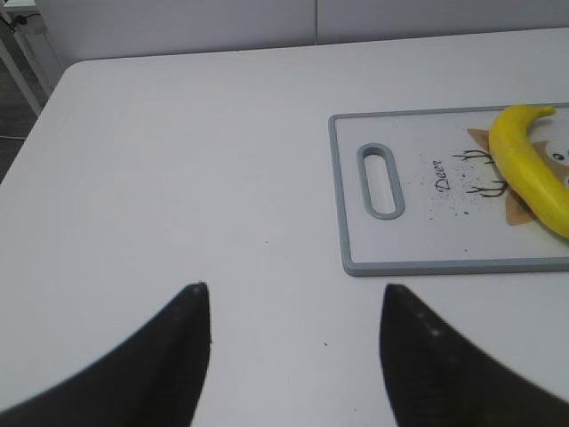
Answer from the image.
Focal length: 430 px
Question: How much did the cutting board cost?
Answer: The photo can't show that.

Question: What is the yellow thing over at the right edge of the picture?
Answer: It's a banana.

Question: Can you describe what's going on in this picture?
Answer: A mostly empty white surface holds a pale cutting board with a grey rim and a handle slot, and a yellow banana lies on it. The board has a printed design that the banana partly covers. Two dark, blurry gripper fingers reach in from the bottom of the view.

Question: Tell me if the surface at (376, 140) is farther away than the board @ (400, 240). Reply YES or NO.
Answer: YES

